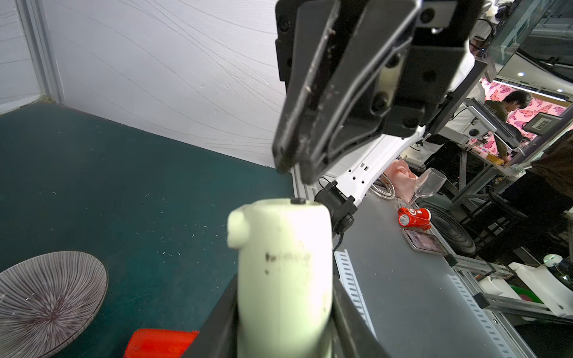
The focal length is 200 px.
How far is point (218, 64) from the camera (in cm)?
56.2
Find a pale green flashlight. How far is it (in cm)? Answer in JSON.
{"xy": [283, 263], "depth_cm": 6.8}
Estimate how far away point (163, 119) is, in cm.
64.3
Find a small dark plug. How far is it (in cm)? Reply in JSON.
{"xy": [298, 201], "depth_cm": 7.7}
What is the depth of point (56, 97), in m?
0.579
